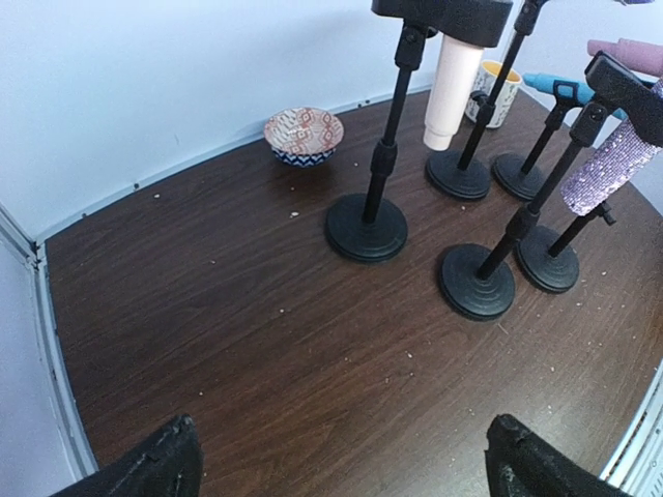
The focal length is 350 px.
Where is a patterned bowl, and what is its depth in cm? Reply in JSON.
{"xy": [303, 135], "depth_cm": 53.3}
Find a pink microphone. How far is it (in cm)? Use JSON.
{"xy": [625, 152], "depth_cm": 19.9}
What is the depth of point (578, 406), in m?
0.345
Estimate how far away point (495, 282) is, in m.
0.414
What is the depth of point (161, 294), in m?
0.384
